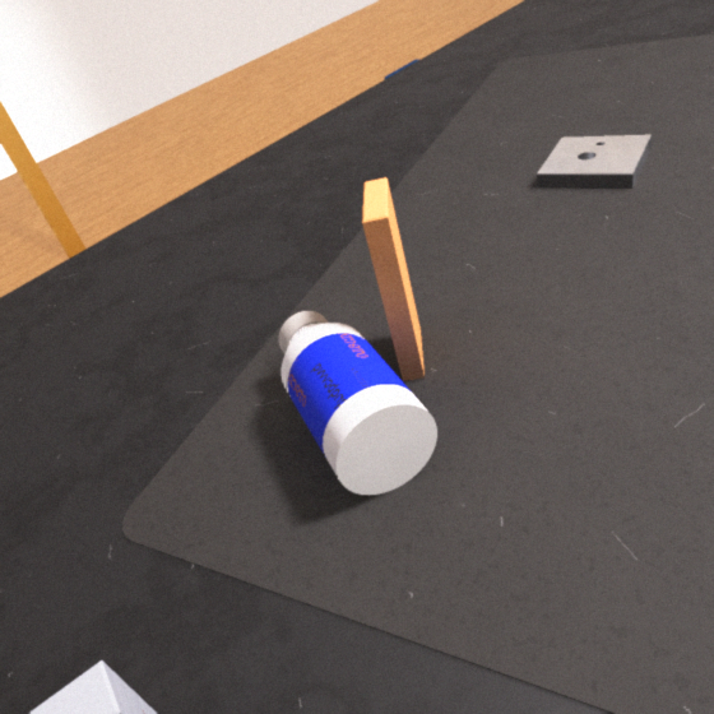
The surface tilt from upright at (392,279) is 0 degrees.
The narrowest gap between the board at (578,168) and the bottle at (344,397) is 0.219 metres.
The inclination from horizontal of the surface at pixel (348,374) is 1 degree.
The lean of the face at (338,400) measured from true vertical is 66 degrees.
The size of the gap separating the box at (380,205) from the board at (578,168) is 0.181 metres.
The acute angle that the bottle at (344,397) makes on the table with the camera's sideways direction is 66 degrees.
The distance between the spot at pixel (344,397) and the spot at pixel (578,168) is 0.292 metres.
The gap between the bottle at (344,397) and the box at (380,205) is 0.011 metres.
